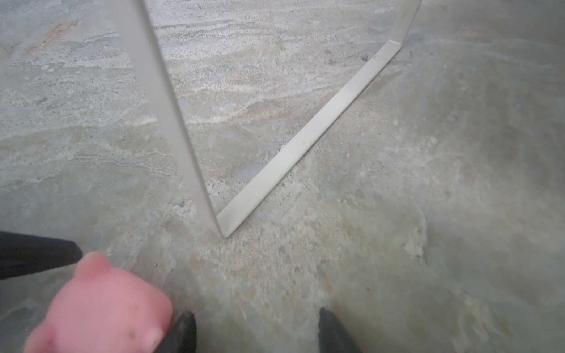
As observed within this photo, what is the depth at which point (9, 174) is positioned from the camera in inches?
4.93

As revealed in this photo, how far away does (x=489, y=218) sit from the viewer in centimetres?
13.3

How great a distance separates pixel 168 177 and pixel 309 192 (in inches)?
3.13

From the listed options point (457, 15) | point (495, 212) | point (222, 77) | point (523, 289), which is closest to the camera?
point (523, 289)

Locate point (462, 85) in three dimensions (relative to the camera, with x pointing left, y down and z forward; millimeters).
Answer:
(-127, -61, 192)

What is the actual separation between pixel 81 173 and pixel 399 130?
194mm

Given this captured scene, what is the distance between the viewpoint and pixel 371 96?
18.0cm

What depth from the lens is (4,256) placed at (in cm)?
6.9

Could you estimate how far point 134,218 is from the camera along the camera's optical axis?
0.12 m

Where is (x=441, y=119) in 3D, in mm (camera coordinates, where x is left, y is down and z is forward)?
(-102, -34, 171)

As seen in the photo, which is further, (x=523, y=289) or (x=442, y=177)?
(x=442, y=177)

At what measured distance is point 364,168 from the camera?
0.14 meters

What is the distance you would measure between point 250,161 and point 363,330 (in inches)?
3.70

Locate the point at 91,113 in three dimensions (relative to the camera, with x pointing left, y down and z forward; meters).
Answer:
(0.131, -0.040, 0.155)

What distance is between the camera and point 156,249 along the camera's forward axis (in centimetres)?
11.0

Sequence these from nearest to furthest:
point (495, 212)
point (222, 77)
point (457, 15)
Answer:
point (495, 212) < point (222, 77) < point (457, 15)

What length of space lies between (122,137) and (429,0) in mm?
305

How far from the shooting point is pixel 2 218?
11.1 centimetres

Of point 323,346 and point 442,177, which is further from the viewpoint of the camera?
point 442,177

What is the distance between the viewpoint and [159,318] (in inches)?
3.03

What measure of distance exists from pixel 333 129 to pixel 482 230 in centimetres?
9.0

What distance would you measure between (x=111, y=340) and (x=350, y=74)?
0.20m
